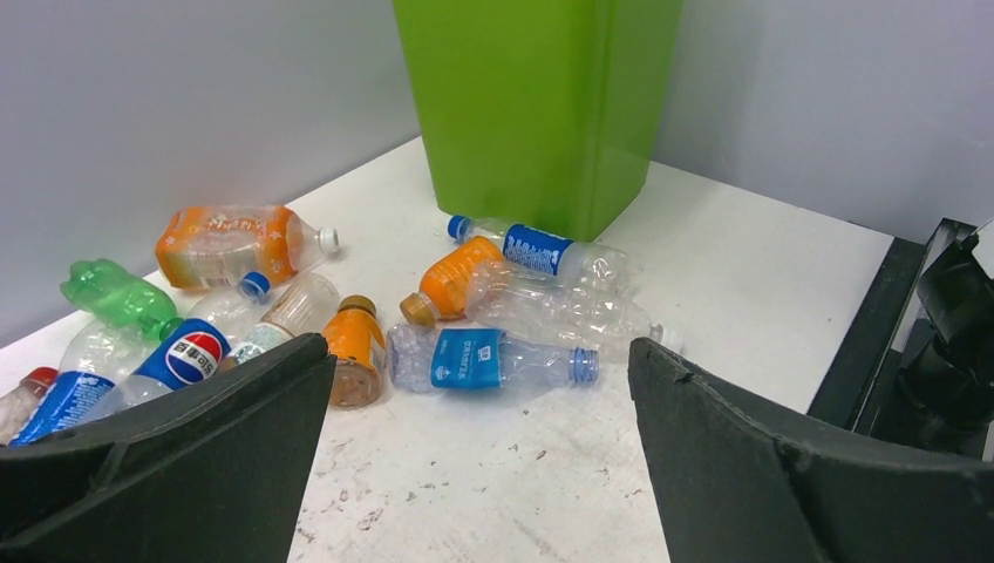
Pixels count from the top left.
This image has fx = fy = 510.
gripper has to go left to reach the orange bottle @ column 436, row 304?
yes
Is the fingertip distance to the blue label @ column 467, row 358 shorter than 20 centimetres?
no
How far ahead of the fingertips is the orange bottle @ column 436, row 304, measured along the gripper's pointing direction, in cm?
23.9
